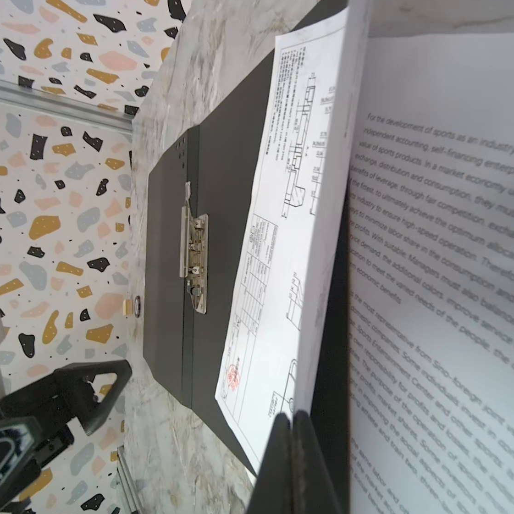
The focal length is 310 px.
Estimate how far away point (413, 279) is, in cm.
13.8
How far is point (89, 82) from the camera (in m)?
0.627
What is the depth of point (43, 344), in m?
0.659
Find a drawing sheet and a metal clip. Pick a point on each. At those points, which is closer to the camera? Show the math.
Drawing sheet: pixel (259, 358), depth ≈ 22.9 cm
Metal clip: pixel (195, 226), depth ≈ 34.1 cm
Compare the depths: 22.9 < 34.1
Closer to the camera: drawing sheet
